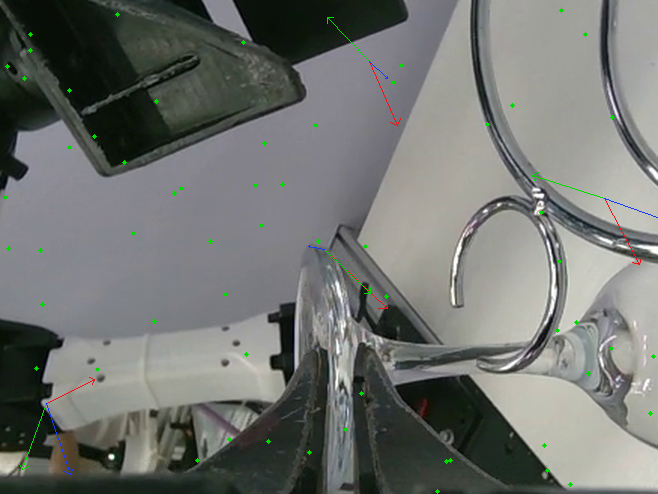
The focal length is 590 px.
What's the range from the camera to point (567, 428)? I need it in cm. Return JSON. {"value_cm": 39.6}
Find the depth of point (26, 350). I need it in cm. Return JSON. {"value_cm": 49.1}
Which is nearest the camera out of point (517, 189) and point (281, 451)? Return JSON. {"value": "point (281, 451)"}
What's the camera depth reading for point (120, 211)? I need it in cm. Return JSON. {"value_cm": 74.3}
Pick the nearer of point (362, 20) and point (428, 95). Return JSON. {"value": "point (362, 20)"}
